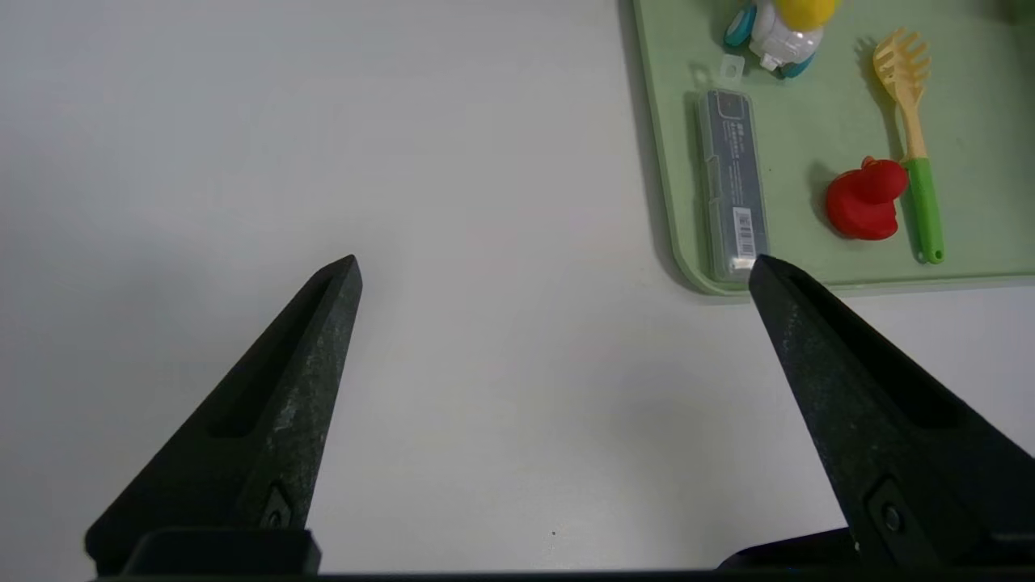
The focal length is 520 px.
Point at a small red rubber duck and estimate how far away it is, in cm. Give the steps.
Location: (863, 191)
Edges: (855, 237), (874, 159)
Size in the image = √((874 − 855)² + (237 − 159)²) = 80 px
Actual size ≈ 5.0 cm
Distance from the camera = focal length × actual size ÷ size in the image = 520 × 5.0 ÷ 80 = 32.5 cm
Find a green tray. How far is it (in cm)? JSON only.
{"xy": [825, 111], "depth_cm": 37.1}
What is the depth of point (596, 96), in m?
0.328
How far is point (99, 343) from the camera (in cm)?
23.8
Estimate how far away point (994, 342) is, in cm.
36.7
